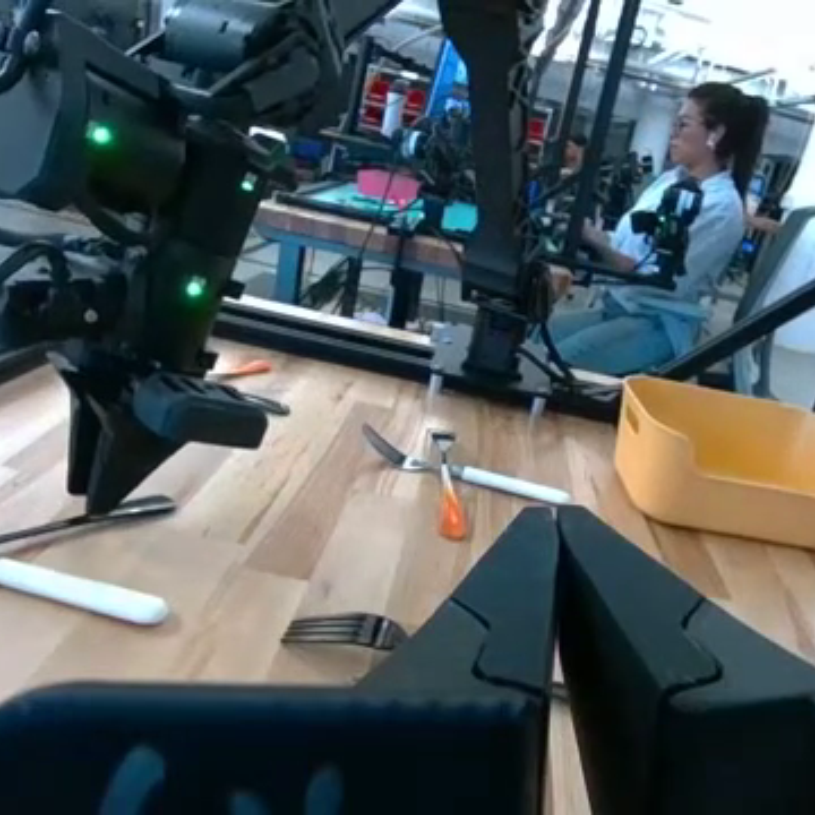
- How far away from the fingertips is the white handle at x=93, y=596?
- 31.8 centimeters
